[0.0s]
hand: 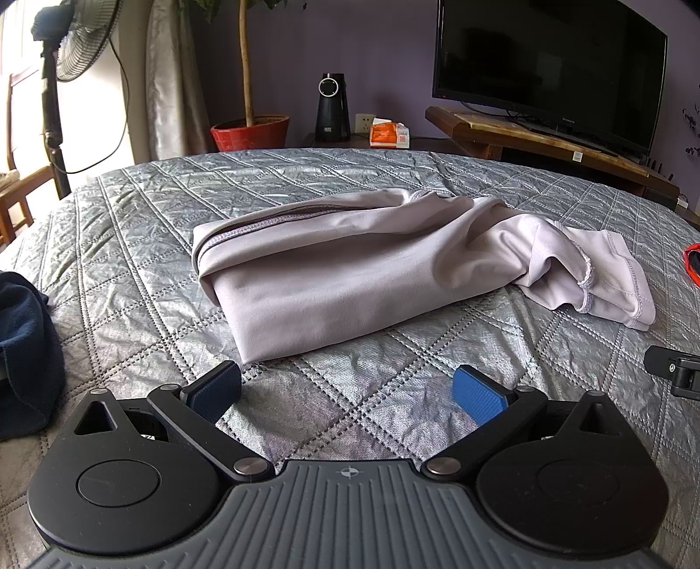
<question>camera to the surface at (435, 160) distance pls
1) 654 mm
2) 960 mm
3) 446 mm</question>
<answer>3)</answer>
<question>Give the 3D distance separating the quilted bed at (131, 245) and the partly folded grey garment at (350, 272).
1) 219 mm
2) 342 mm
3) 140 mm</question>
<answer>1)</answer>
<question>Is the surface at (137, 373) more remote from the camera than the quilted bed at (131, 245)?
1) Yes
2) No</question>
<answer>2)</answer>
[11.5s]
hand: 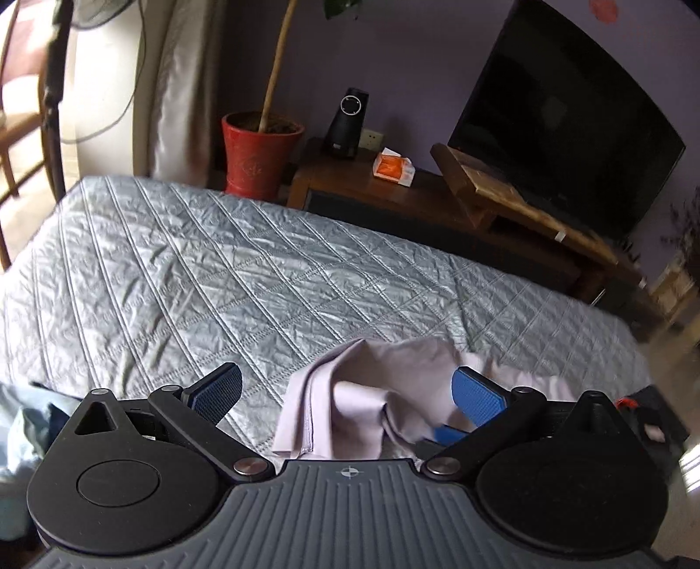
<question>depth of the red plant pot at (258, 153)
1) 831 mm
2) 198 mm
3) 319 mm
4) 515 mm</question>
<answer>1)</answer>
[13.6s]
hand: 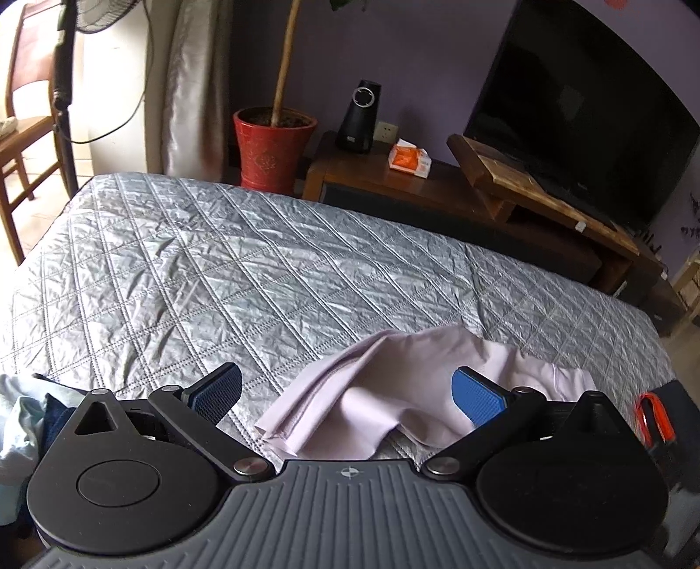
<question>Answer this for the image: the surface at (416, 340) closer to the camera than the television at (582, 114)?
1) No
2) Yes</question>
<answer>2)</answer>
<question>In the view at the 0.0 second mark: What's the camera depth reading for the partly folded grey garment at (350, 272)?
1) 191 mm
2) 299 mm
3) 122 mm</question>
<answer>1)</answer>
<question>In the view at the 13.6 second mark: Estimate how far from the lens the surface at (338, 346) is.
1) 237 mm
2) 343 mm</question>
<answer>2)</answer>
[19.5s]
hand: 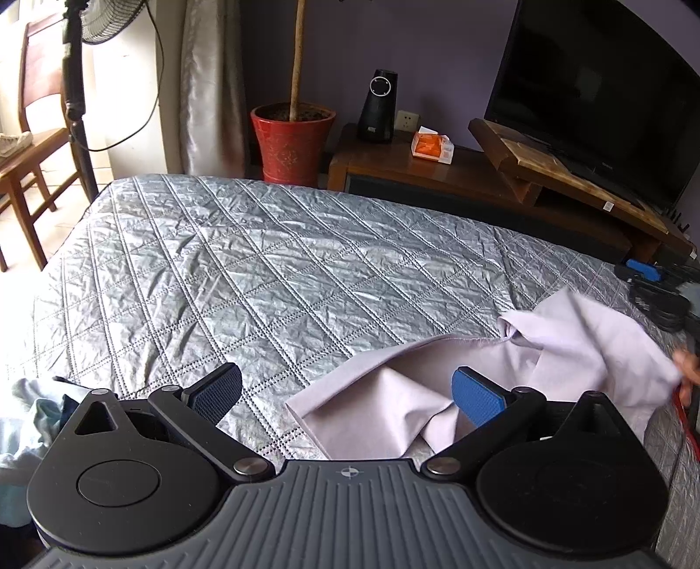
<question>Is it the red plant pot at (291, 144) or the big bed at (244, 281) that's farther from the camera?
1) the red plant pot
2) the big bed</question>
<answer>1)</answer>
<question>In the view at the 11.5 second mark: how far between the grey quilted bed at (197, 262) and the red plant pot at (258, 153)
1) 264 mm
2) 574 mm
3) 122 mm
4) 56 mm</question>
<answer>2)</answer>
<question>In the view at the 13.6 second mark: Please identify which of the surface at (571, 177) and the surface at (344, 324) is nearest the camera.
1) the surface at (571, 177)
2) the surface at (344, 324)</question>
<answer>2)</answer>
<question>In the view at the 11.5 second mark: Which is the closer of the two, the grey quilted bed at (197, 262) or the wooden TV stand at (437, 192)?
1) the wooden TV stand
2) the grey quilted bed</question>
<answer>2)</answer>
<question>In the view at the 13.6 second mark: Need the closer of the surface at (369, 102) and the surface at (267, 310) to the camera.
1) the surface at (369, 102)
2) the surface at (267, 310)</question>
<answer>2)</answer>
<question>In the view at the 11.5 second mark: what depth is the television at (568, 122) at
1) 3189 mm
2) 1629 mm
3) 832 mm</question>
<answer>3)</answer>
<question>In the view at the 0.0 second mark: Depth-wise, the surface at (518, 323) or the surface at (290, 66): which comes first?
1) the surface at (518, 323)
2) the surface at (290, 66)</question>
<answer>1)</answer>
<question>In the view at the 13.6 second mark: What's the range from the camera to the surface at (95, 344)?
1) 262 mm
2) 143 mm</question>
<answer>1)</answer>
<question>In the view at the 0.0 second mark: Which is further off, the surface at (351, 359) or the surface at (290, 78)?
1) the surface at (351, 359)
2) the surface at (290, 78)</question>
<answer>2)</answer>
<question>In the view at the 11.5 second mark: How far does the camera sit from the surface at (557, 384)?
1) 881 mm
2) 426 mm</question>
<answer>2)</answer>
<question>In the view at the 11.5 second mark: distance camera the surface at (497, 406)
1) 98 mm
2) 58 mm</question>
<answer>1)</answer>
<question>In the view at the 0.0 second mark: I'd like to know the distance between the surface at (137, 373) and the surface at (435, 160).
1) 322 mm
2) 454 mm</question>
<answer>2)</answer>
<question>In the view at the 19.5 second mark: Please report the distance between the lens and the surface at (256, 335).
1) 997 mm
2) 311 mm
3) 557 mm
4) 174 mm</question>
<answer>2)</answer>
